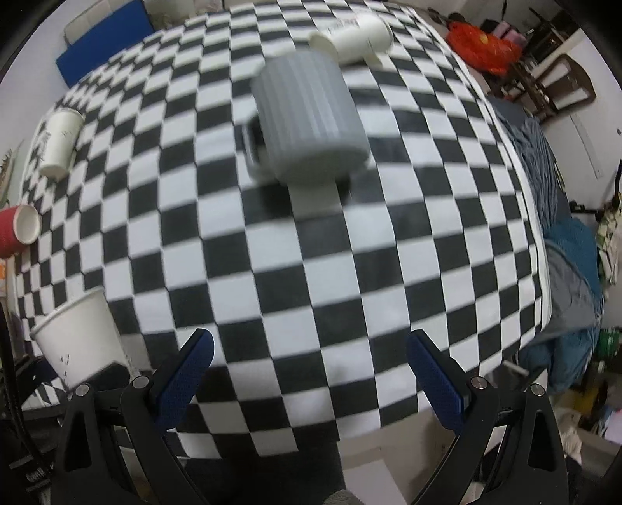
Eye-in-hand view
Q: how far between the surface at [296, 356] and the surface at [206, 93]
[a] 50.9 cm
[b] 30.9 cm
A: [b]
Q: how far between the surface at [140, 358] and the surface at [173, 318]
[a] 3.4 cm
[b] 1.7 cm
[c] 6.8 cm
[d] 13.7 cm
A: [c]
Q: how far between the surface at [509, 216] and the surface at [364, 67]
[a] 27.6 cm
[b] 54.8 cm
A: [a]
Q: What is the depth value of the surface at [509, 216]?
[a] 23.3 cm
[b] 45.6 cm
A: [a]
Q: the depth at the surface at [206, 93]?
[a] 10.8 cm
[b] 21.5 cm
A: [b]
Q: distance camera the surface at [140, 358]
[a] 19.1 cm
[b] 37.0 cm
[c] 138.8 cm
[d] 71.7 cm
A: [a]
